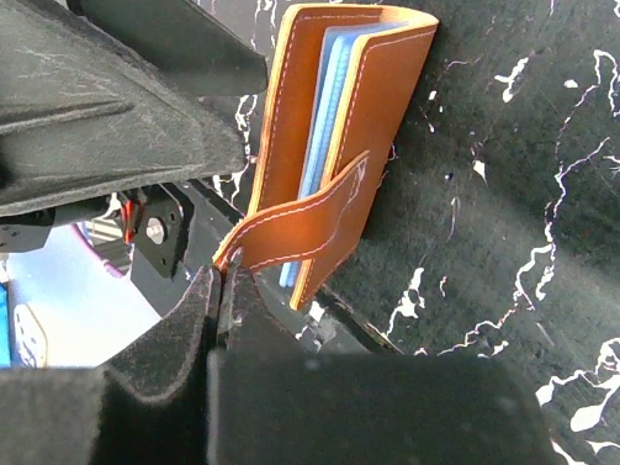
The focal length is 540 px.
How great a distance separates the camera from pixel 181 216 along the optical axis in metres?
0.355

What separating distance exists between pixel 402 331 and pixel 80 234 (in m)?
0.345

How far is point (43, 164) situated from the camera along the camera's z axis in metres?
0.145

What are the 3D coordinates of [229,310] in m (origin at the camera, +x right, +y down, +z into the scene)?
(-0.016, 0.015, 0.105)

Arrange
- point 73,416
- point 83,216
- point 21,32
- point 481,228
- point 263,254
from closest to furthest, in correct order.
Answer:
point 73,416 < point 21,32 < point 263,254 < point 481,228 < point 83,216

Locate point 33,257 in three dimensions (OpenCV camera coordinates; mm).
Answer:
(-327, 30, 601)

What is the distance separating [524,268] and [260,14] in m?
0.173

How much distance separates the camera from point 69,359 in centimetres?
59.7

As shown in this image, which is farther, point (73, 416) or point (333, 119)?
point (333, 119)

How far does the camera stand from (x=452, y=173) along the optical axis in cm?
22.1

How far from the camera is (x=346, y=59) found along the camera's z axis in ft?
0.526

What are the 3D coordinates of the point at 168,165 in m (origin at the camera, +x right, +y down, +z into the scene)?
(-0.041, -0.019, 0.149)

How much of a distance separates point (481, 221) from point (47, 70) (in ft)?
0.541

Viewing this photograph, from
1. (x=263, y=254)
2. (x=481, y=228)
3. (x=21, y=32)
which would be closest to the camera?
(x=21, y=32)

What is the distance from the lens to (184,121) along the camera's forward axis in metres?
0.143

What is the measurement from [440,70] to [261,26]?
103mm

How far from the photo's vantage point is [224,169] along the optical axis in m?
0.151

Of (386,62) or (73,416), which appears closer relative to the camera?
(73,416)

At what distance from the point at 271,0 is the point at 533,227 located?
16.1 cm

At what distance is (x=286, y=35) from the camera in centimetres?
16.2

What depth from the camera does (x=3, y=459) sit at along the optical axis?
0.094ft

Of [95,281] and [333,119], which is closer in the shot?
[333,119]

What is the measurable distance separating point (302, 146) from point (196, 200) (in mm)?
183
